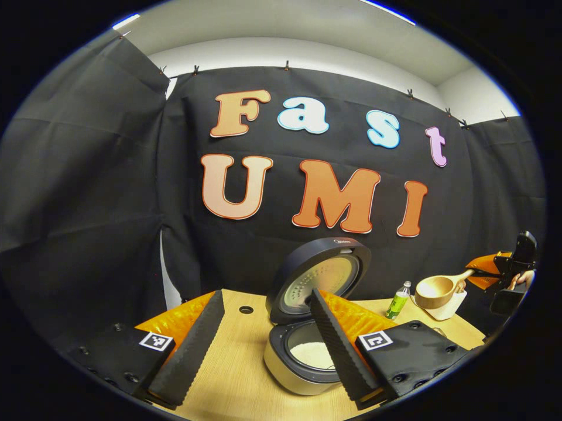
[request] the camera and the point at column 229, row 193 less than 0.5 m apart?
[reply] Nope
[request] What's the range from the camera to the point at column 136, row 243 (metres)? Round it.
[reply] 0.63 m
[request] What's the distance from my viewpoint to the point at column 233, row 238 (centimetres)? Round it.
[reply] 82 cm
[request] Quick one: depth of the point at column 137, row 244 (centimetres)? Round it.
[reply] 64 cm
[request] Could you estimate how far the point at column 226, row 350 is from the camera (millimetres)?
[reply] 381 mm
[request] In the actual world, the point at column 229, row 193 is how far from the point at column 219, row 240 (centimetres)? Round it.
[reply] 25 cm
